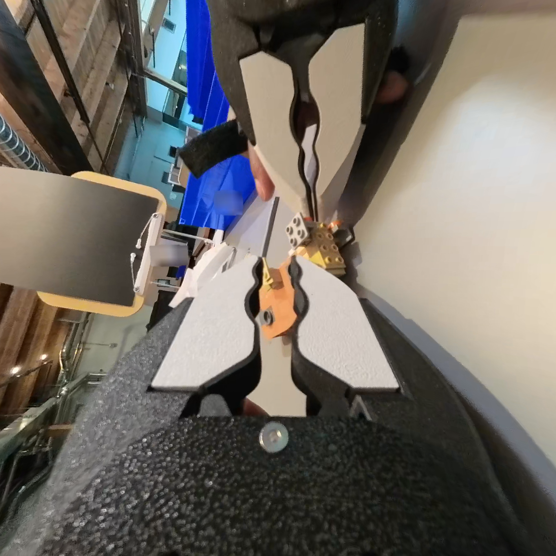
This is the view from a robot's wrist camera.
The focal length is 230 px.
> Which of the surface at (x=14, y=292) and the surface at (x=91, y=554) is at the front, depth-wise? Reply in plain English.
The surface at (x=91, y=554) sits closer.
> What is the distance between the camera and the surface at (x=380, y=55)? (in cm) Reply in plain English.
Approximately 11.1 cm.
> How far into the scene is the surface at (x=217, y=57), counting from the camera? (in cm) Reply in plain English.
About 12.5 cm from the camera.
> What's the distance to the surface at (x=23, y=404) from the camera position? (in cm) Reply in plain English.
Maybe 454.9 cm.
> distance from camera to the surface at (x=99, y=309)? (in cm) Reply in plain English.
Around 57.2 cm.
> distance camera the surface at (x=159, y=198)
(in cm) Reply in plain English.
Looks like 61.0 cm.
